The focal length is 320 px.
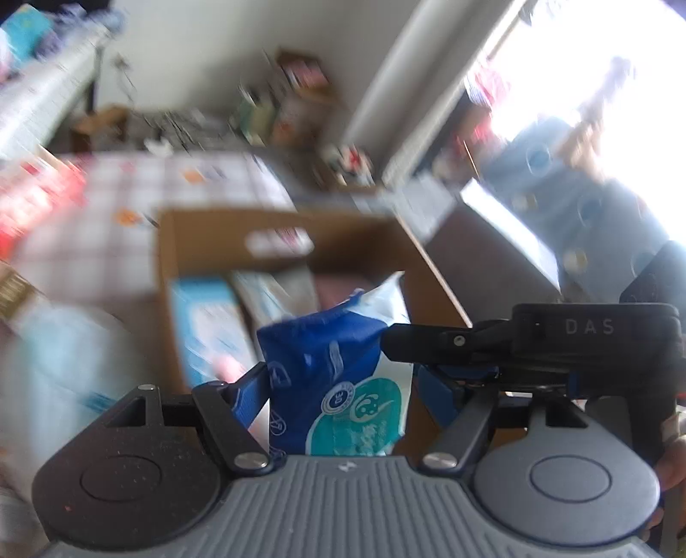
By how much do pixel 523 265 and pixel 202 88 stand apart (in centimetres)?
186.0

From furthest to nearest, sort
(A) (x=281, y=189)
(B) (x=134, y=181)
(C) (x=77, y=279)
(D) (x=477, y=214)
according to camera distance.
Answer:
(D) (x=477, y=214) → (A) (x=281, y=189) → (B) (x=134, y=181) → (C) (x=77, y=279)

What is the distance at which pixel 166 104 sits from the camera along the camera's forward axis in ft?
4.491

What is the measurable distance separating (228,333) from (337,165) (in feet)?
4.334

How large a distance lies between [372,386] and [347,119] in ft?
5.226

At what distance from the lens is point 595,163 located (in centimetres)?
130.2

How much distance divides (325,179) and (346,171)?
0.114m

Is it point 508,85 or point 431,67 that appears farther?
point 508,85

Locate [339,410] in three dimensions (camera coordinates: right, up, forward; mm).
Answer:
(-4, -56, 143)

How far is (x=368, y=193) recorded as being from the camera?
1579mm

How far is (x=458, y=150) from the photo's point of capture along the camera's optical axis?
7.543 ft

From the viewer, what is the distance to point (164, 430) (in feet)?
0.213

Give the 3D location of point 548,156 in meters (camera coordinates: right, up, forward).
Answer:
(1.392, 0.942, 1.753)

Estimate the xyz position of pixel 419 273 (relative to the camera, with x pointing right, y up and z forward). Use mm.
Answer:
(87, 23, 380)

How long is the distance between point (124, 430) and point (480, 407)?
96 millimetres

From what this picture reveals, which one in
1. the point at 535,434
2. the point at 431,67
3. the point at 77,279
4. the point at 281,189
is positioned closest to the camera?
the point at 535,434

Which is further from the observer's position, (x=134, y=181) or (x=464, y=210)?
(x=464, y=210)

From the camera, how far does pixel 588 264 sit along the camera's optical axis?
1657 millimetres

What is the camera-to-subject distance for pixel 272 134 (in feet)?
5.020

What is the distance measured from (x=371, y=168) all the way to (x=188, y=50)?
4.077ft

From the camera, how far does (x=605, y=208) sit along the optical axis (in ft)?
4.910

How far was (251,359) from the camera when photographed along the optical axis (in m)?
0.299

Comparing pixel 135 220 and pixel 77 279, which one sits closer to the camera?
pixel 77 279
